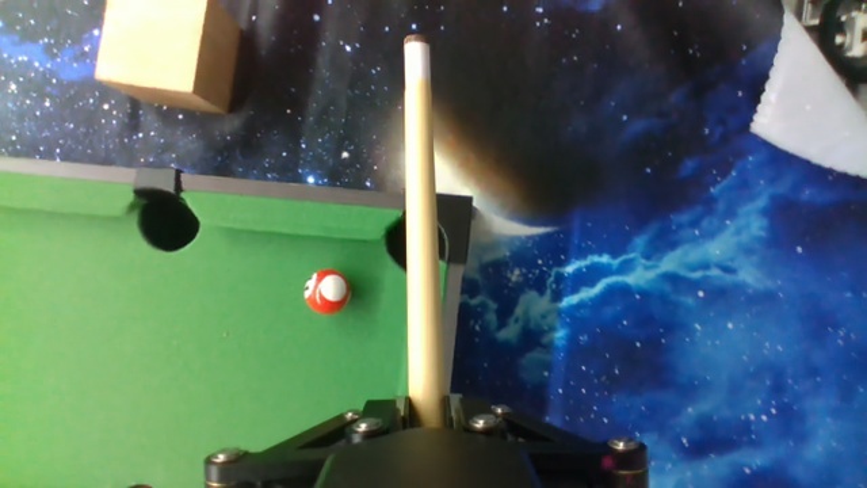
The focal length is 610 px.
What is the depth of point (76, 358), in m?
0.356
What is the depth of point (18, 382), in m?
0.356
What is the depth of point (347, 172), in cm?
40.9
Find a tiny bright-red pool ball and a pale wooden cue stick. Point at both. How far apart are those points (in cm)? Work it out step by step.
Tiny bright-red pool ball: at (327, 286), depth ≈ 33.0 cm
Pale wooden cue stick: at (426, 357), depth ≈ 16.6 cm
Difference across the image ≈ 5.7 cm
Depth difference = 33.0 − 16.6 = 16.4 cm
Total distance = √(difference across the image² + depth difference²) = √(5.7² + 16.4²) = 17.4 cm
